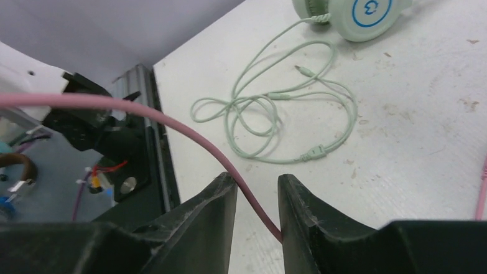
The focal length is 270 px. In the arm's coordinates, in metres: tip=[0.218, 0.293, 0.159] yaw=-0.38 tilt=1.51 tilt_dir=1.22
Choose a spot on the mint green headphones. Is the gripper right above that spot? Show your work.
Mint green headphones: at (354, 13)
Going straight down, the gripper lands at: (324, 250)
Offset right in the picture ≈ 0.094 m
Offset up in the picture ≈ 0.270 m
Picture right, in the arm's axes = (cos(yaw), sin(yaw)) = (cos(-0.38), sin(-0.38)) = (0.929, -0.371)
Picture up, in the arm's axes = (-sin(yaw), cos(yaw)) = (0.371, 0.929)
Move = offset right * picture right + offset up * picture up = 0.094 * (0.929, -0.371) + 0.270 * (0.371, 0.929) = (0.187, 0.216) m
Goal = tip + move = (0.218, 0.293) + (0.187, 0.216) = (0.405, 0.509) m
Distance to move = sqrt(0.187^2 + 0.216^2) = 0.286 m
Lined up (within 0.02 m)? 0.286 >= 0.02, so no
